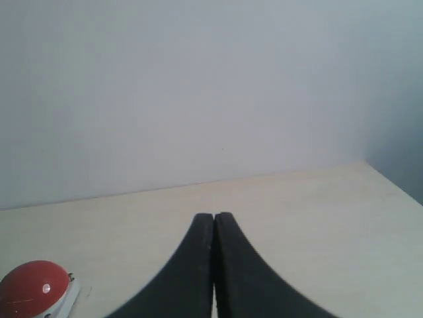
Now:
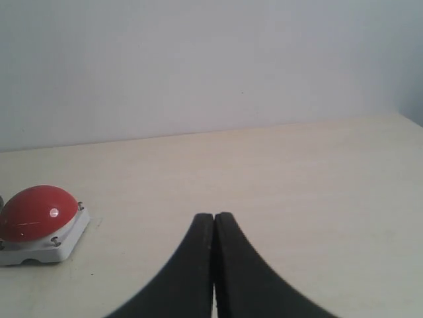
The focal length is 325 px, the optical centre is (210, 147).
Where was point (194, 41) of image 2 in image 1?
[177, 105]
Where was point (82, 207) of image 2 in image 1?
[72, 278]
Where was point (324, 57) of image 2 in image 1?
[295, 117]
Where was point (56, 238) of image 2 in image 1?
[49, 315]
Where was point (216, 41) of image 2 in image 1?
[197, 105]
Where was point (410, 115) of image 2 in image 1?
[377, 164]
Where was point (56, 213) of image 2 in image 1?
[48, 289]
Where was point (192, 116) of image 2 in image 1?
[176, 171]
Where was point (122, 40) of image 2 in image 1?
[109, 106]
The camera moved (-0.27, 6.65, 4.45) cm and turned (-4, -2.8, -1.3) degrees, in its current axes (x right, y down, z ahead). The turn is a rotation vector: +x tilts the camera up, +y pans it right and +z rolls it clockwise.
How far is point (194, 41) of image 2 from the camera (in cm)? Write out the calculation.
In image 1: (177, 105)
Lens distortion: small
Corrected for the turn = (177, 105) rotated by (4, 2.8, 1.3) degrees = (194, 81)
Disparity in y = 81 - 41 = 40 px
Pixels from centre = 81 - 147 = -66 px
Depth = (focal length × move down - pixels from centre × move ahead) / disparity = (325 × 6.65 - (-66) × 4.45) / 40 = (2161.25 - (-293.7)) / 40 = 2454.95 / 40 = 61.4 cm
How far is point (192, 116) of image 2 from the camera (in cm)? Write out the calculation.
In image 1: (176, 171)
Lens distortion: small
Corrected for the turn = (176, 171) rotated by (4, 2.8, 1.3) degrees = (192, 148)
Disparity in y = 148 - 116 = 32 px
Pixels from centre = 148 - 147 = 1 px
Depth = (focal length × move down - pixels from centre × move ahead) / disparity = (325 × 6.65 - 1 × 4.45) / 32 = (2161.25 - 4.45) / 32 = 2156.8 / 32 = 67.4 cm
